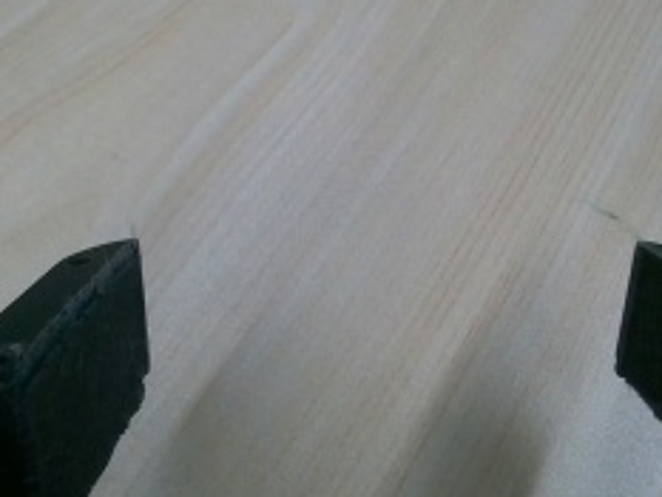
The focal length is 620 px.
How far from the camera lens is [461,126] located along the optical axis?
152 millimetres

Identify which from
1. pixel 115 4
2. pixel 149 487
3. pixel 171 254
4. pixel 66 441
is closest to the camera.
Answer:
pixel 66 441

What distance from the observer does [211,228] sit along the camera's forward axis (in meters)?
0.14

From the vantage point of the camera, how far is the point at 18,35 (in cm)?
16.2

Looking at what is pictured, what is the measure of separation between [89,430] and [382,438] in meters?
0.06

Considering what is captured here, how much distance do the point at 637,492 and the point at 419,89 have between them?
10.2cm

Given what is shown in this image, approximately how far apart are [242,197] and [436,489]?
0.07 meters

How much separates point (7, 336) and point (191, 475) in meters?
0.06

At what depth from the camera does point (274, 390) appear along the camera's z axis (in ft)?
0.40

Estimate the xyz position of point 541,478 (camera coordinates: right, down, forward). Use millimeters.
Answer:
(39, 43, 115)

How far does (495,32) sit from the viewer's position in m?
0.17

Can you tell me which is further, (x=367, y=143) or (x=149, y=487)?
(x=367, y=143)

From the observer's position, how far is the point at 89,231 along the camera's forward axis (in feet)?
0.45

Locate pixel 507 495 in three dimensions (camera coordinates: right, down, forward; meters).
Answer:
(0.032, 0.045, 0.114)

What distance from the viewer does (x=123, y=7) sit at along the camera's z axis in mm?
167

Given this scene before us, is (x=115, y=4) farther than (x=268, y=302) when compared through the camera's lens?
Yes

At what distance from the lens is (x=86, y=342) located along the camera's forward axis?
0.08 meters

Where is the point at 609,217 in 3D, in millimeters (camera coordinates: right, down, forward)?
(64, -7, 141)

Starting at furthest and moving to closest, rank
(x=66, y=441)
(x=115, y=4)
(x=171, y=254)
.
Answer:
(x=115, y=4), (x=171, y=254), (x=66, y=441)

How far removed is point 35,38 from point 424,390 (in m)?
0.13

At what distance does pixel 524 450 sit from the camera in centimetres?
11.7

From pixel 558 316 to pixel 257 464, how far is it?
0.224 ft
